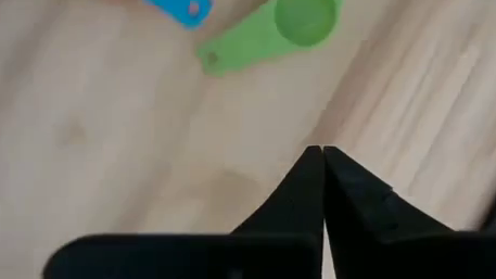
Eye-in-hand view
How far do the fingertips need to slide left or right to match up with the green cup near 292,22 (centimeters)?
left by 1.0
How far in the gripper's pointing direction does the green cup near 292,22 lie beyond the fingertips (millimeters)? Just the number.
229
